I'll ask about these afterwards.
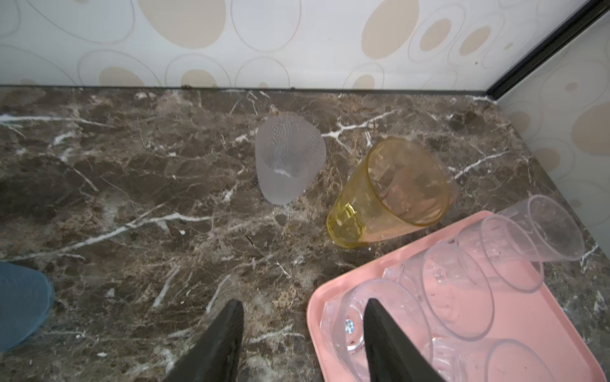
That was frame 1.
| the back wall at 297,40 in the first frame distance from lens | 36.2 cm |
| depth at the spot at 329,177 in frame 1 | 34.4 cm |
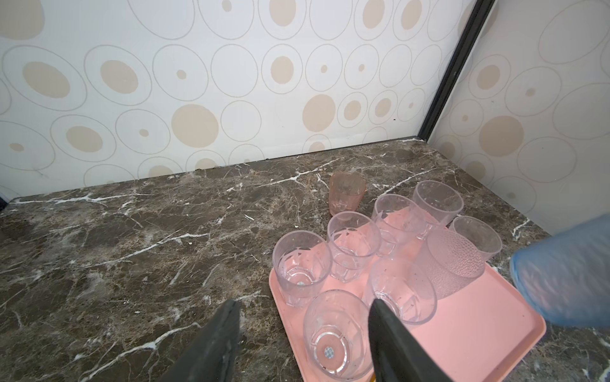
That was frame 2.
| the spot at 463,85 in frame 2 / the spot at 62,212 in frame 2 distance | 108.3 cm |
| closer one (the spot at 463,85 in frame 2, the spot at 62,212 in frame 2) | the spot at 62,212 in frame 2 |
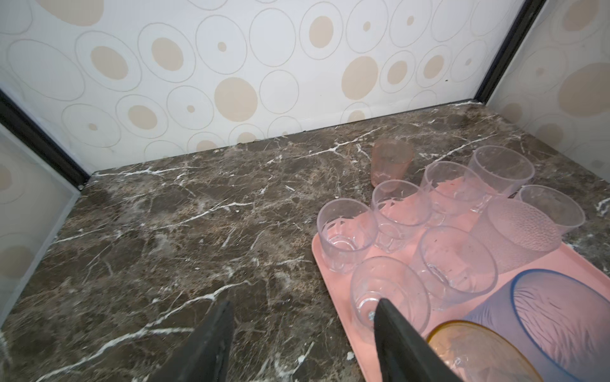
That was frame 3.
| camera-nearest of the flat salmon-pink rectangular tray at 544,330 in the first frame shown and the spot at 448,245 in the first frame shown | the spot at 448,245 in the first frame shown |
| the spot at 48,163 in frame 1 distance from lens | 25.5 cm |
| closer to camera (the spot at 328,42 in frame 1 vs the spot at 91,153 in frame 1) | the spot at 91,153 in frame 1 |
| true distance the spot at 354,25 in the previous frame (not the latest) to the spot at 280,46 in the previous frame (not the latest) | 18.8 cm |
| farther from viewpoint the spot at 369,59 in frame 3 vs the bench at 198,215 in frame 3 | the spot at 369,59 in frame 3 |
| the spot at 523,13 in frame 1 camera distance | 42.6 cm |
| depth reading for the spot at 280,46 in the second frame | 49.1 cm |
